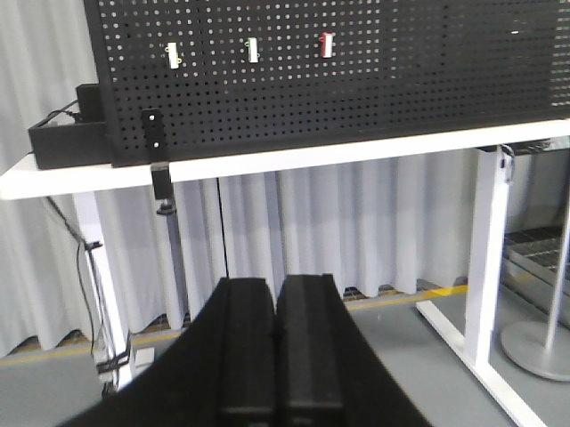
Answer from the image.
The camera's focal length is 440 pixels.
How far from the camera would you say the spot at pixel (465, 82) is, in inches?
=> 33.1 in
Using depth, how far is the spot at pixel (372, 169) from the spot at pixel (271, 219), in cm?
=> 40.9 cm
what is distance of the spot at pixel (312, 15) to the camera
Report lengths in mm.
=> 745 mm
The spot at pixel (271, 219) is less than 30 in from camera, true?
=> no
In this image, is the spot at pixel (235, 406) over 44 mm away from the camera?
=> yes
